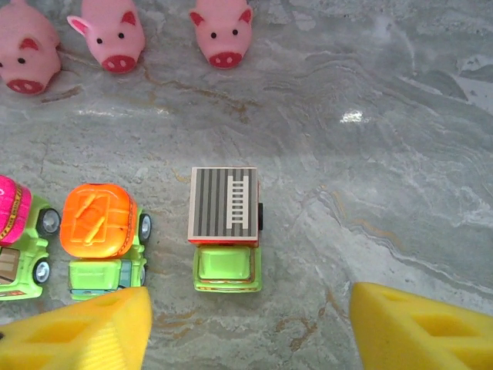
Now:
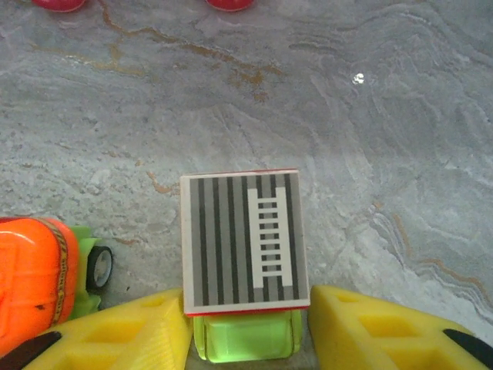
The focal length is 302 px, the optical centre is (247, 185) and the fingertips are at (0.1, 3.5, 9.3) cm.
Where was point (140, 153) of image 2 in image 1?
[167, 157]
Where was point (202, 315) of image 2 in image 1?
[196, 242]
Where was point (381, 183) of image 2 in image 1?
[325, 172]
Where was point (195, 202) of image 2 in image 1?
[198, 181]
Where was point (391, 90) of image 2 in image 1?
[330, 113]
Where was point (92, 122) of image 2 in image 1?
[136, 138]
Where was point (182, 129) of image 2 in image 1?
[194, 141]
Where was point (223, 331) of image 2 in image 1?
[208, 256]
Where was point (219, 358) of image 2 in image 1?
[206, 274]
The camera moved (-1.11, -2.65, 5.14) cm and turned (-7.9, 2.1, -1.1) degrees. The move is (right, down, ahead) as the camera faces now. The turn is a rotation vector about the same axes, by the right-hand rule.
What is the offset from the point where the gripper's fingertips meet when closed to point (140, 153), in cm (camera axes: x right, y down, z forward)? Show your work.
Match in image 1: (167, 157)
Lens distortion: small
Without the rotation = (167, 157) rotated by (7.9, -2.1, 1.1) degrees = (154, 112)
Parallax in y = 112 - 153 = -41 px
Pixels from centre = 112 - 185 = -73 px
Depth = (focal length * move down - pixels from centre * move ahead) / parallax = (302 * (-2.65) - (-73) * 5.14) / (-41) = (-800.3 - (-375.22)) / (-41) = -425.08 / (-41) = 10.4 cm
Right of the camera = (x - centre x) * depth / focal length = (140 - 247) * 10.4 / 302 = -3.7 cm
Down from the camera = (y - centre y) * depth / focal length = (153 - 185) * 10.4 / 302 = -1.1 cm
Offset = (right, down, depth) - fingertips = (-3.7, -1.1, 10.4) - (0.1, 3.5, 9.3) = (-3.8, -4.6, 1.1) cm
Between the fingers? no
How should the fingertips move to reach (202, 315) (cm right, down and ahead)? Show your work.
Match in image 1: (196, 242)
Lens distortion: small
Without the rotation = (196, 242) rotated by (7.9, -2.1, 1.1) degrees = (185, 199)
Parallax in y = 199 - 315 = -116 px
Pixels from centre = 199 - 185 = 14 px
Depth = (focal length * move down - pixels from centre * move ahead) / parallax = (302 * (-2.65) - 14 * 5.14) / (-116) = (-800.3 - 71.96) / (-116) = -872.26 / (-116) = 7.5 cm
Right of the camera = (x - centre x) * depth / focal length = (202 - 247) * 7.5 / 302 = -1.1 cm
Down from the camera = (y - centre y) * depth / focal length = (315 - 185) * 7.5 / 302 = 3.2 cm
Offset = (right, down, depth) - fingertips = (-1.1, 3.2, 7.5) - (0.1, 3.5, 9.3) = (-1.2, -0.3, -1.8) cm
Between the fingers? maybe
